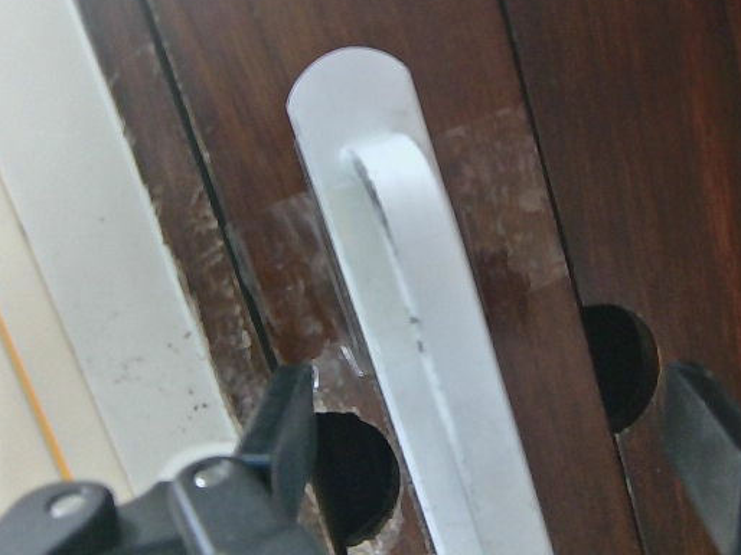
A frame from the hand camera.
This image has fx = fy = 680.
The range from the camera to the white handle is 15.6 cm.
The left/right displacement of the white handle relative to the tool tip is 3.1 cm left.
